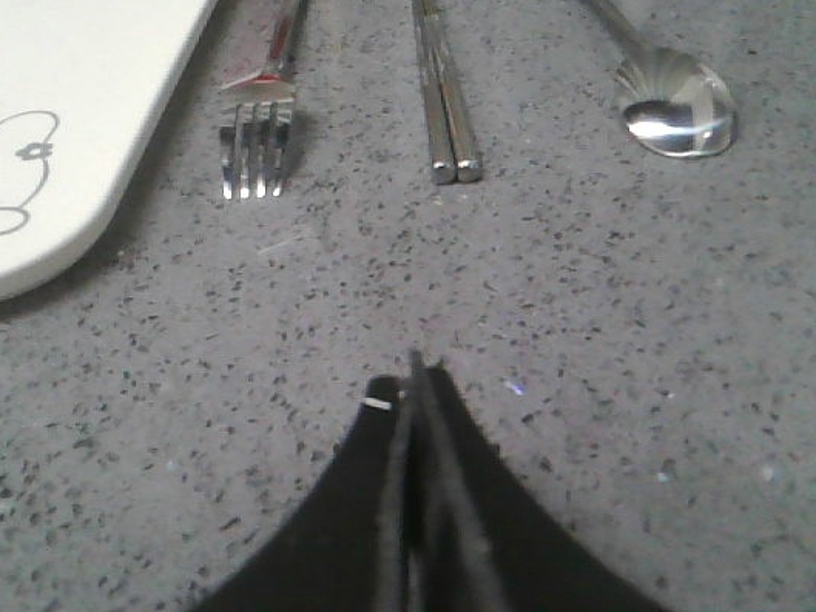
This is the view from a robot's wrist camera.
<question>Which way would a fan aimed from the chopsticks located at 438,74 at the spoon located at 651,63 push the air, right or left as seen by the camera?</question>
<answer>right</answer>
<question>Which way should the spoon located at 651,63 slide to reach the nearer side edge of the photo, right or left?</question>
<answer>right</answer>
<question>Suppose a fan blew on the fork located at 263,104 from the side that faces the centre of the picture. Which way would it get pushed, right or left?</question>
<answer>left</answer>
